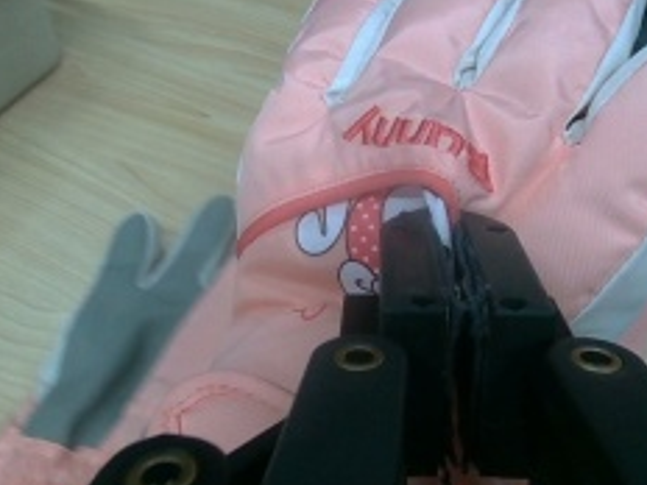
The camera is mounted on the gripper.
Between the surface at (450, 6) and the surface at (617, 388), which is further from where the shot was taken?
surface at (450, 6)
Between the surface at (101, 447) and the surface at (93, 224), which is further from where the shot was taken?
surface at (93, 224)
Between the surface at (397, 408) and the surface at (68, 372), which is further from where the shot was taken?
surface at (68, 372)
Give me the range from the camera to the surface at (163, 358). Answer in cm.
26.2
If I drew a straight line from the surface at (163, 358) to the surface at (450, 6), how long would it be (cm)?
19.1
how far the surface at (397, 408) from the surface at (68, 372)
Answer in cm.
23.2
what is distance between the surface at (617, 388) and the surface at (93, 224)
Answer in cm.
31.8
